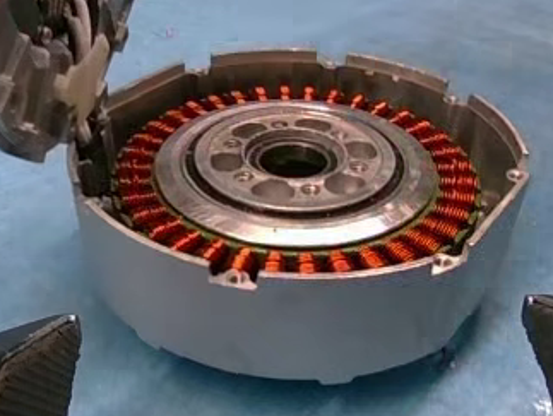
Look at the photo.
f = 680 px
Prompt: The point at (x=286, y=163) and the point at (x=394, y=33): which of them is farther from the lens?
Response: the point at (x=394, y=33)

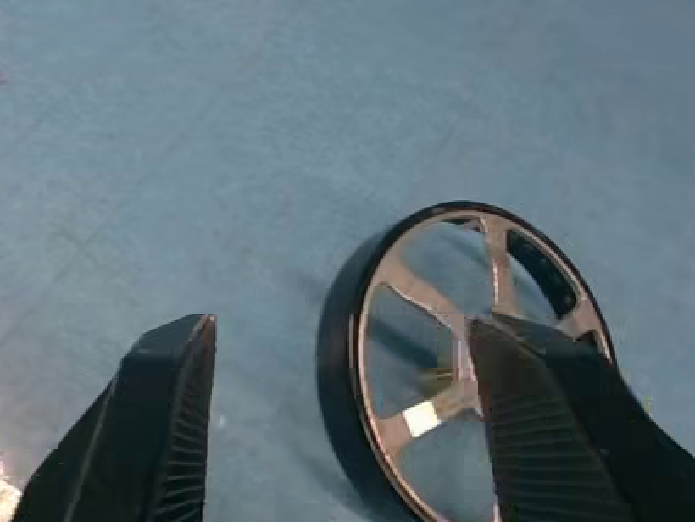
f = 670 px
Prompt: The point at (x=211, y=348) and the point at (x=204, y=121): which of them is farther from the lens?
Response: the point at (x=204, y=121)

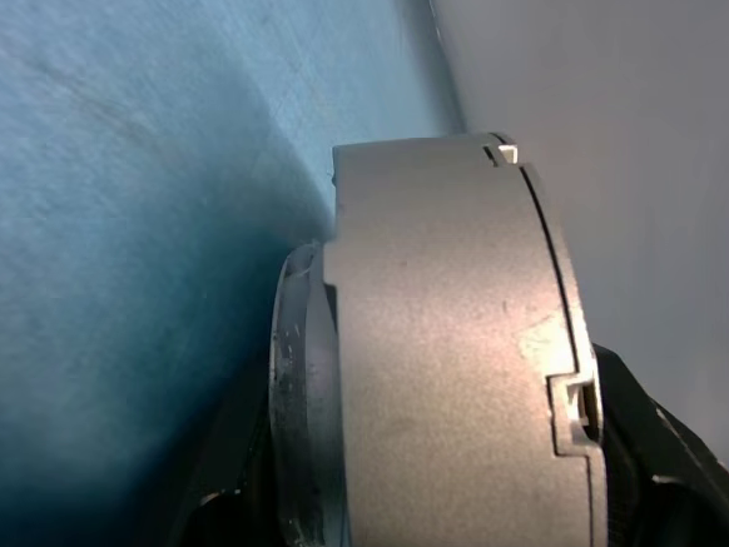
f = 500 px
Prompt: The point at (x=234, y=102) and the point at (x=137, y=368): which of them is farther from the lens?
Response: the point at (x=234, y=102)

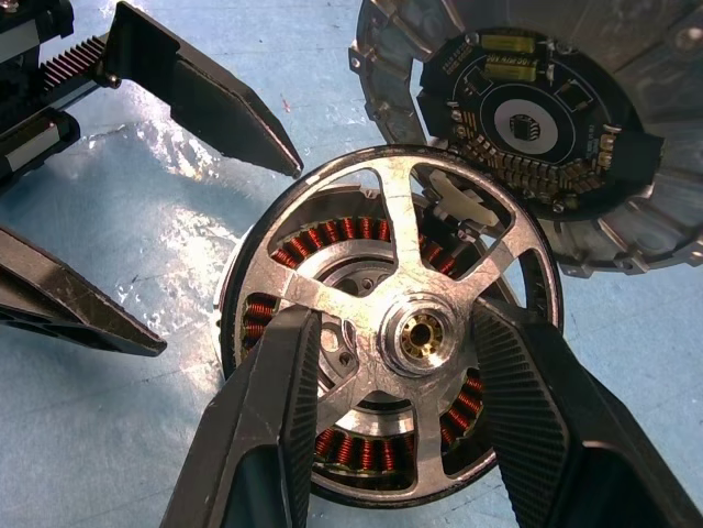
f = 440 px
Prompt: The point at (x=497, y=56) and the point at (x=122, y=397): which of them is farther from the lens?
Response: the point at (x=122, y=397)

